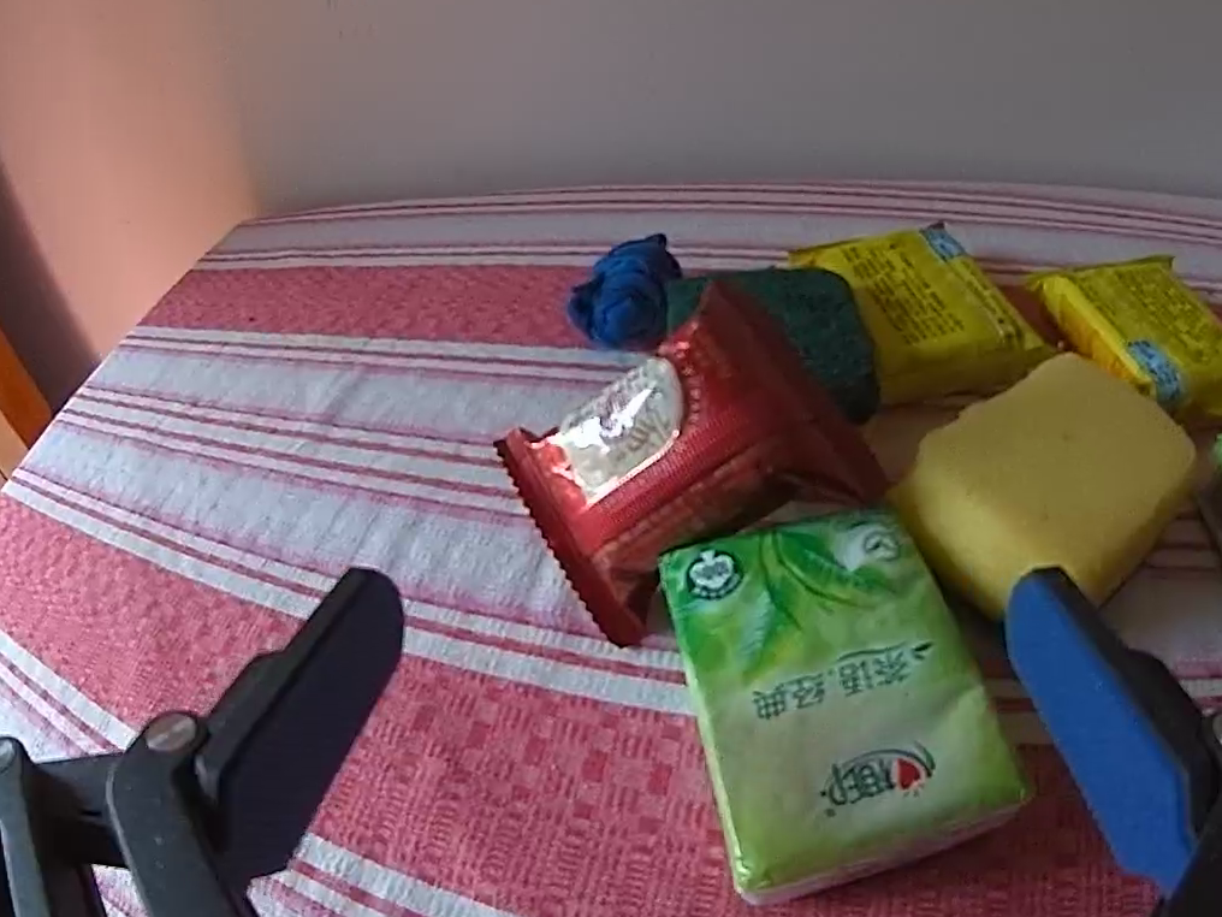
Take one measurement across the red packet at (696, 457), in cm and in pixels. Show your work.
True size ≈ 6.8 cm
Edges: (554, 553), (813, 380)
Size in pixels = sqrt((813 - 554)^2 + (553 - 380)^2) = 311 px
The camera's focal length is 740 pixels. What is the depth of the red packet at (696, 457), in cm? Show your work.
Distance from the camera = focal length * true size / size in pixels = 740 * 6.8 / 311 = 16.2 cm
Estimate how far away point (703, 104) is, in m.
0.332
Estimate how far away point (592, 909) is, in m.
0.114
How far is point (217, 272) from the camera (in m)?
0.340
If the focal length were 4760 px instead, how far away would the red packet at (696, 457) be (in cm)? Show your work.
Distance from the camera = focal length * true size / size in pixels = 4760 * 6.8 / 311 = 104.1 cm
